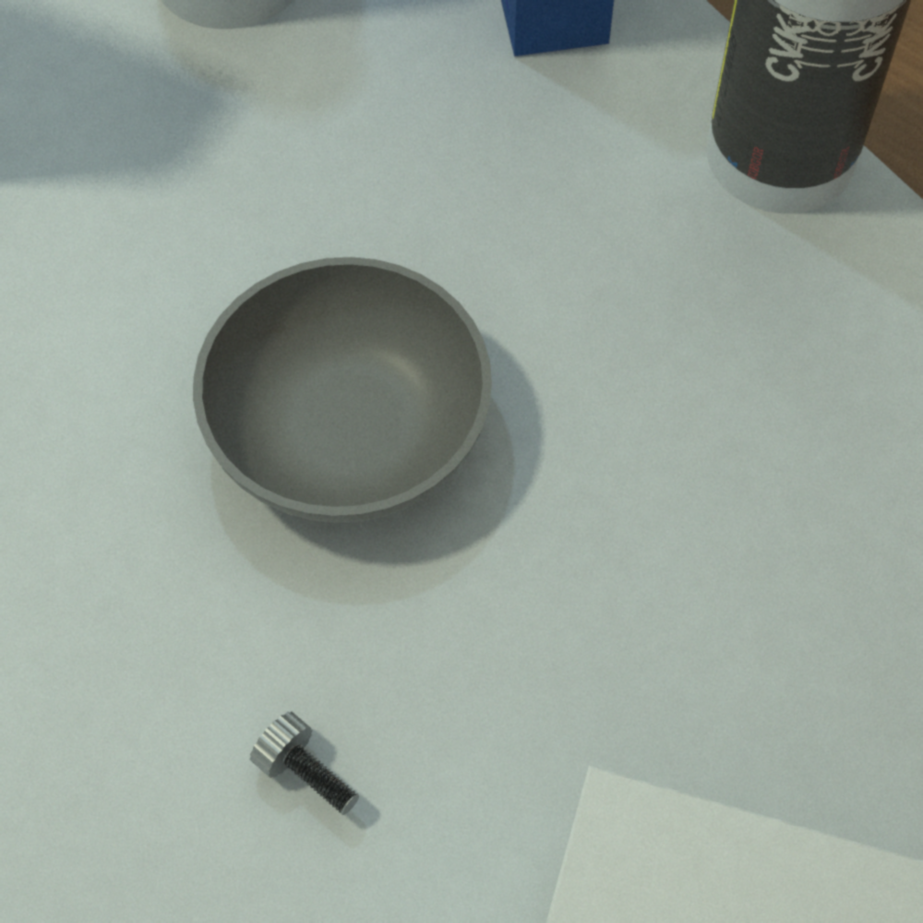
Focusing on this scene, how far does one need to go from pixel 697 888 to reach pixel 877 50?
270 millimetres

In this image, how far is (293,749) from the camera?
0.51 m

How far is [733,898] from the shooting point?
0.46 meters

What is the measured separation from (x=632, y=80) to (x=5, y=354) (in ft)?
0.83

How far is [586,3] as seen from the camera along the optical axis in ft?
2.07

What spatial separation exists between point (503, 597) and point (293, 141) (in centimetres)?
19.8

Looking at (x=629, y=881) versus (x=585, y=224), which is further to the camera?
(x=585, y=224)

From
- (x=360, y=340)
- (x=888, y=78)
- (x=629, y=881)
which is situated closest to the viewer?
(x=629, y=881)

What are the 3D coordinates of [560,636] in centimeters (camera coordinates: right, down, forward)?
(3.1, 5.5, 54.2)

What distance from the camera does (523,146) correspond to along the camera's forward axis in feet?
2.08

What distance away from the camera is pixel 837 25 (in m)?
0.53

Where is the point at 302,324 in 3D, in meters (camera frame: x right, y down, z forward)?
(-0.054, -0.047, 0.583)

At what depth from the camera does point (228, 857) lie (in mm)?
510

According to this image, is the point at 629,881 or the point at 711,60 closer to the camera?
the point at 629,881

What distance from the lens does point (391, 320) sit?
583mm

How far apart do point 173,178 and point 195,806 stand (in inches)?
9.26

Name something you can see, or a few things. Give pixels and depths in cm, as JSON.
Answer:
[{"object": "bowl", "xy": [342, 389], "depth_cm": 58.0}]

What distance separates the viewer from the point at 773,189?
60.7cm
